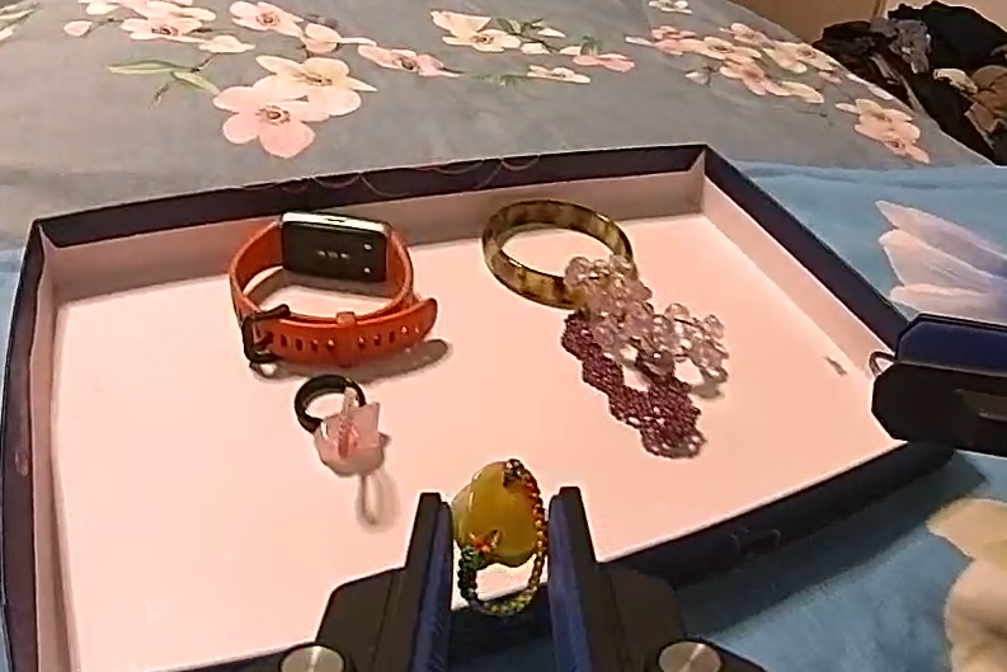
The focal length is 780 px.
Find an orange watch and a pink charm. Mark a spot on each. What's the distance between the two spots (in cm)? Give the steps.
Orange watch: pixel (306, 244), depth: about 28.0 cm
Pink charm: pixel (348, 438), depth: about 21.8 cm
Offset across the image: about 6.7 cm
Depth offset = 28.0 - 21.8 = 6.2 cm
Distance = sqrt(offset across the image^2 + depth offset^2) = sqrt(6.7^2 + 6.2^2) = 9.1 cm
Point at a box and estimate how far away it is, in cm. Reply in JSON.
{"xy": [179, 536], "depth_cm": 19.5}
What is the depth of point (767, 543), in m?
0.208
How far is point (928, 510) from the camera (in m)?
0.231
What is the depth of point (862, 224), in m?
0.381
